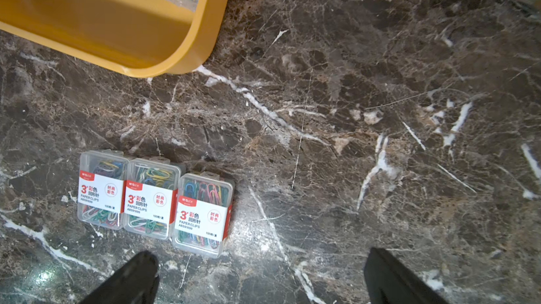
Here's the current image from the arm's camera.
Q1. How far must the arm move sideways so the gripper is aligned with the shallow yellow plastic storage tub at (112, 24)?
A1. left 0.153 meters

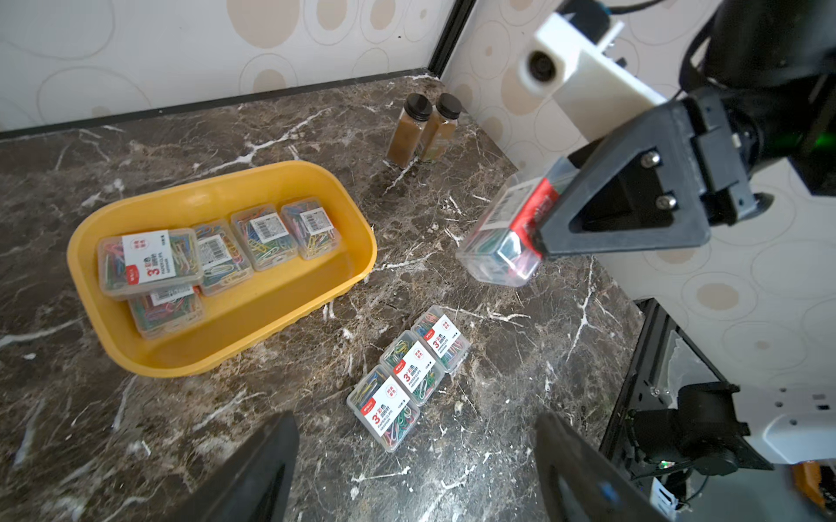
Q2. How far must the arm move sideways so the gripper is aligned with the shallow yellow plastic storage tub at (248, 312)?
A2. left 0.179 meters

